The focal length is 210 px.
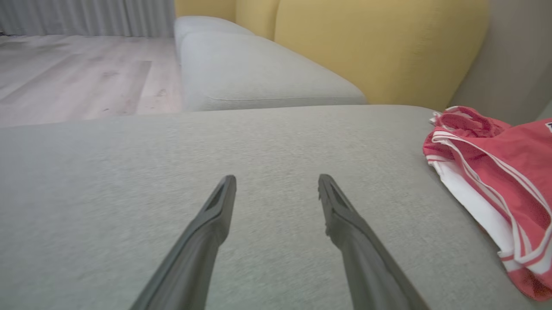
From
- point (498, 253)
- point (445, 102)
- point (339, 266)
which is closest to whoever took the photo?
point (339, 266)

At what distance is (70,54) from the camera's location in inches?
71.50

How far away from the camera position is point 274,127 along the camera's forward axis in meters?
0.320

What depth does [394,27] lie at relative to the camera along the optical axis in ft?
2.055

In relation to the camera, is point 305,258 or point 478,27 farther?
point 478,27

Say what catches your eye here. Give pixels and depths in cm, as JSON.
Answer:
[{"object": "yellow backrest", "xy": [379, 47], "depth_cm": 68.1}, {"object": "garment", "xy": [496, 172], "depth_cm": 22.0}]

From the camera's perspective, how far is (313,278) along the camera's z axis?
15.2cm

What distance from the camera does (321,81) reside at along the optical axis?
669 millimetres

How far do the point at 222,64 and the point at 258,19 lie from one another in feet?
4.251

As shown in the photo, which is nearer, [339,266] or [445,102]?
[339,266]

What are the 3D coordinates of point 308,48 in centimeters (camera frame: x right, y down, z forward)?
(16.4, -59.6, 106.7)

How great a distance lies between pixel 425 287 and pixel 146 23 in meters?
3.774

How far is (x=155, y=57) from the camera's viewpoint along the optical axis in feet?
6.579

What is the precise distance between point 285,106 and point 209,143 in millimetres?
361

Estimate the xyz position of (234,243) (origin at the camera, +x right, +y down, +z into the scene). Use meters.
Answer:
(-0.032, 0.061, 0.164)

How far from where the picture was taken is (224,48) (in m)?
0.858

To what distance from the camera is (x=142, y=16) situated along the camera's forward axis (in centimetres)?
269.7

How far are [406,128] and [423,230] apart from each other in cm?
24.8
